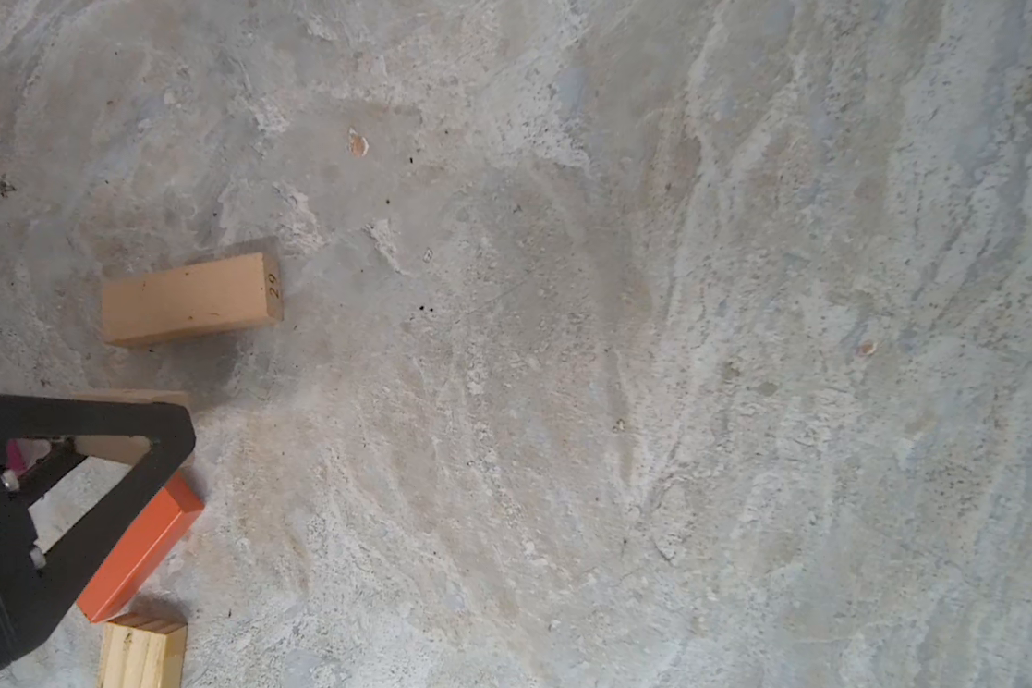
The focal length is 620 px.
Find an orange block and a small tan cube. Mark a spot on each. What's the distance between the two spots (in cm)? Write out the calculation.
Orange block: at (141, 556), depth ≈ 25.0 cm
Small tan cube: at (141, 640), depth ≈ 24.8 cm
Offset across the image ≈ 3.1 cm
Depth offset = 25.0 − 24.8 = 0.2 cm
Straight-line distance = √(offset across the image² + depth offset²) = √(3.1² + 0.2²) = 3.1 cm
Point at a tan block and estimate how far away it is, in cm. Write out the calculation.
Position in the image: (209, 298)
Edges: (184, 267), (196, 335)
Size in the image = √((196 − 184)² + (335 − 267)²) = 69 px
Physical size ≈ 2.7 cm
Depth = focal length × physical size / size in the image = 620 × 2.7 / 69 = 24.3 cm
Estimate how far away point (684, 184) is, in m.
0.229
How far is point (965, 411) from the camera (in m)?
0.205
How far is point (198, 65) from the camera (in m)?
0.277
